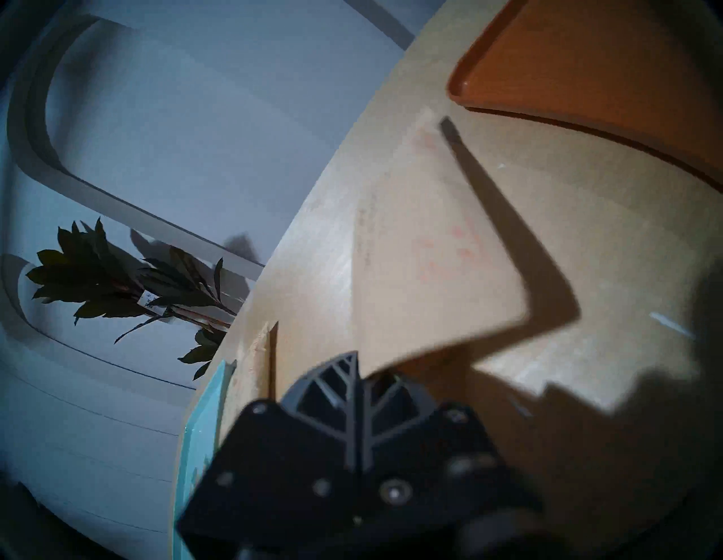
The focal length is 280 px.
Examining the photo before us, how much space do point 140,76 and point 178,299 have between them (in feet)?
3.435

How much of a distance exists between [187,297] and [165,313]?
151 mm

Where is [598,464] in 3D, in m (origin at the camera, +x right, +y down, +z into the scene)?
(0.066, 0.051, 0.058)

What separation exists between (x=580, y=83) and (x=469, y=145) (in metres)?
0.068

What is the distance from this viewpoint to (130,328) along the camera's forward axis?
1.623 m

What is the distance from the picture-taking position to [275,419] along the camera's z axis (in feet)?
0.240

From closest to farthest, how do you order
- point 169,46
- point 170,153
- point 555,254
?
point 555,254
point 169,46
point 170,153

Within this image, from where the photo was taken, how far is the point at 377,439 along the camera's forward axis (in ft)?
0.219

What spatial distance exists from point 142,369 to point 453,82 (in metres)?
2.506

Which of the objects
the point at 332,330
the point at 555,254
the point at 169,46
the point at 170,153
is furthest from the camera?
the point at 170,153

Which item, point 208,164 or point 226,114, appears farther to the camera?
point 208,164

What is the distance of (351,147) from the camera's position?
0.339m

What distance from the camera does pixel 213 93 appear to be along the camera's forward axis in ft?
3.633

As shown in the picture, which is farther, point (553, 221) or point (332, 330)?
point (332, 330)

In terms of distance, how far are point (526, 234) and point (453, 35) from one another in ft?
0.855

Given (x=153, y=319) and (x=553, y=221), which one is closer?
(x=553, y=221)

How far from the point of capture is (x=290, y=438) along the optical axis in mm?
67

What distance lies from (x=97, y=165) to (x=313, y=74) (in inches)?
45.63

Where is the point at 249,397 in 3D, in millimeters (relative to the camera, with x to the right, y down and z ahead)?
(-94, 103, 229)

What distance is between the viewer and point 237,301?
151.2 centimetres

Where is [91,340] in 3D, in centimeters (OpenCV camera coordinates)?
(-186.8, 43.6, 160.5)

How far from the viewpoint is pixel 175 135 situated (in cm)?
116.6

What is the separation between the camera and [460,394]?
104 mm
